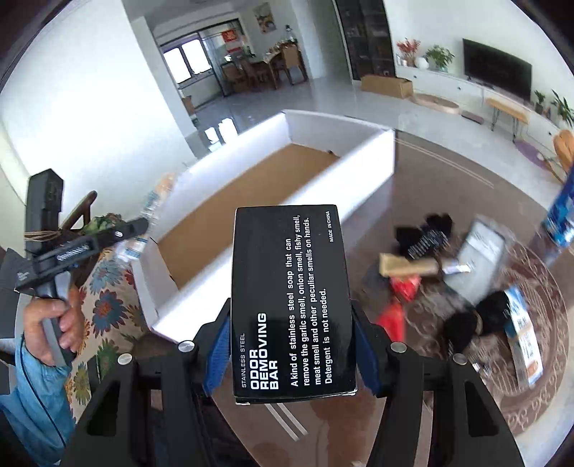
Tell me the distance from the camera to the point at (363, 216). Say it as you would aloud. thirty-six centimetres
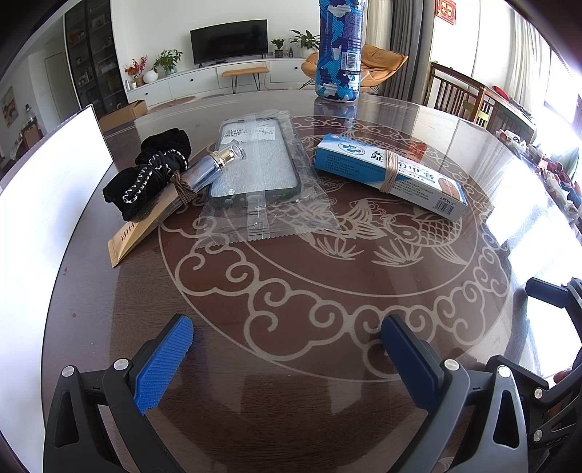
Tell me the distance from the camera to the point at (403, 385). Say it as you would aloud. nine centimetres
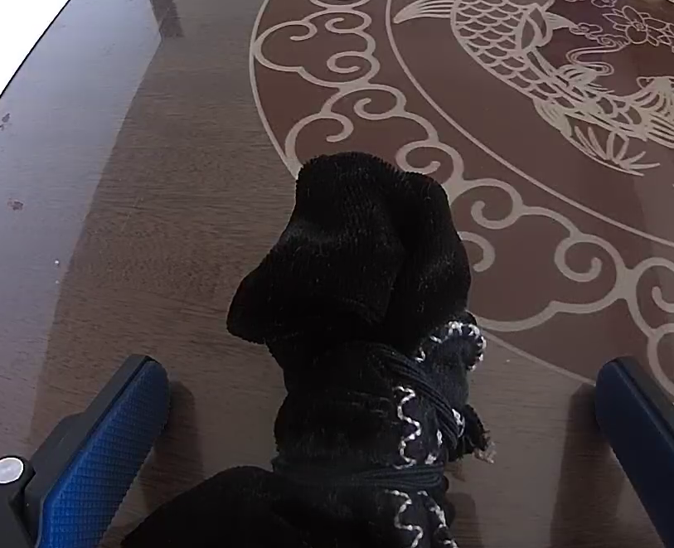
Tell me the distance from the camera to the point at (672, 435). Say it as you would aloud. seven centimetres
